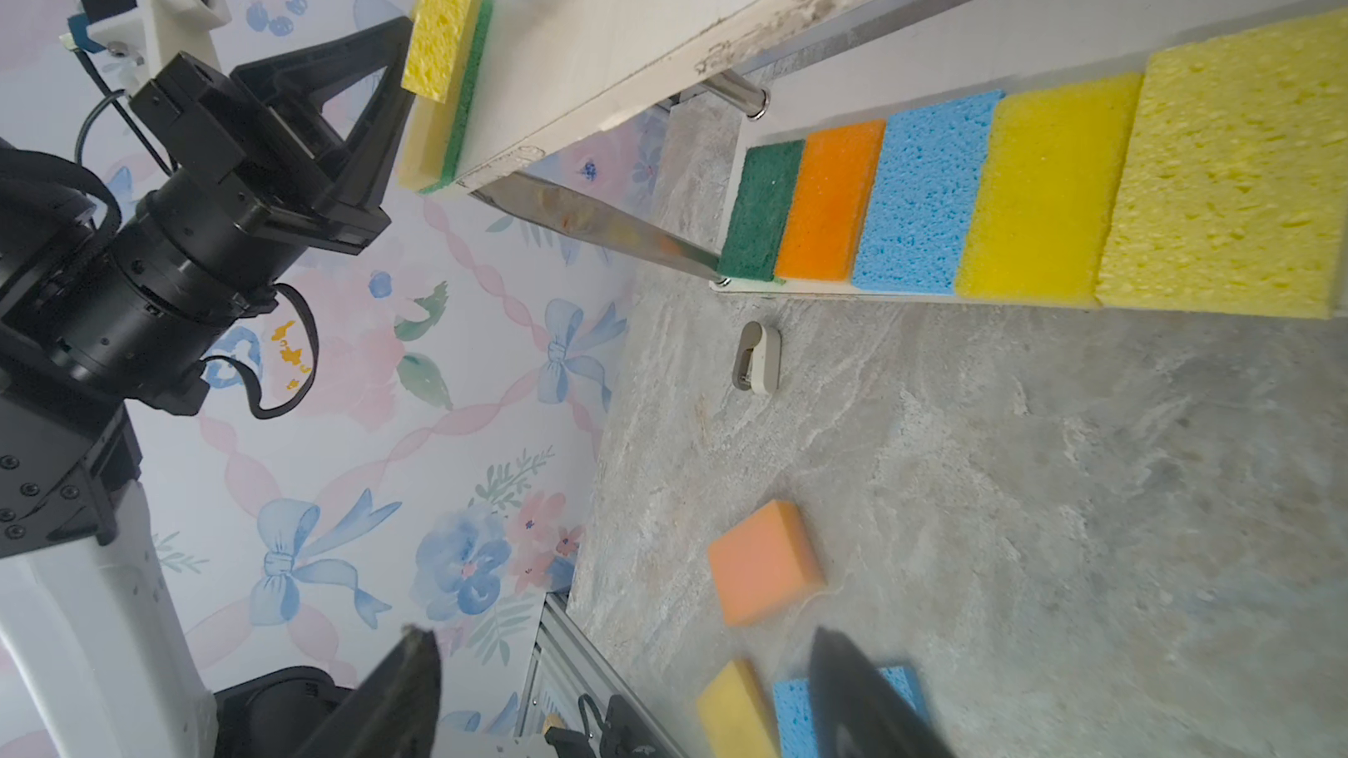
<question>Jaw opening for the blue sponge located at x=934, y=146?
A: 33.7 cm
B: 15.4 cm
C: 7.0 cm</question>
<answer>C</answer>
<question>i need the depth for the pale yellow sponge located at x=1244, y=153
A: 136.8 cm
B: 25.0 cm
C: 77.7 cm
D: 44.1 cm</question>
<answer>B</answer>
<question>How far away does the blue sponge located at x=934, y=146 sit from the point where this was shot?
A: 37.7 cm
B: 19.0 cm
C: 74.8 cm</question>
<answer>A</answer>
